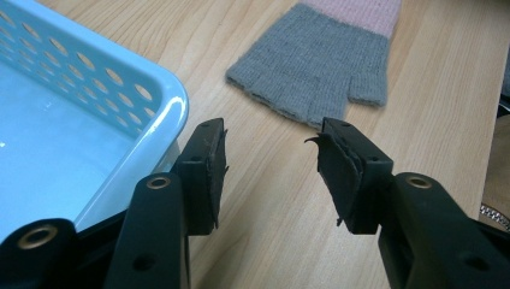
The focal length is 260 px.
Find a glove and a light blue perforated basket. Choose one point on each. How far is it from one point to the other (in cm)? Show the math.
Glove: pixel (314, 64), depth ~ 21.0 cm
Light blue perforated basket: pixel (94, 104), depth ~ 15.0 cm
Difference in the image plane ~ 14.6 cm
Depth difference = 21.0 - 15.0 = 6.0 cm
Straight-line distance = sqrt(difference in the image plane**2 + depth difference**2) = sqrt(14.6**2 + 6.0**2) = 15.8 cm
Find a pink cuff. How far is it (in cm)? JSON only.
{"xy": [371, 15], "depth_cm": 24.1}
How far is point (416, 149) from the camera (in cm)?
18.8
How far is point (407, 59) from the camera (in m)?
0.23
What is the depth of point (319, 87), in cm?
19.9
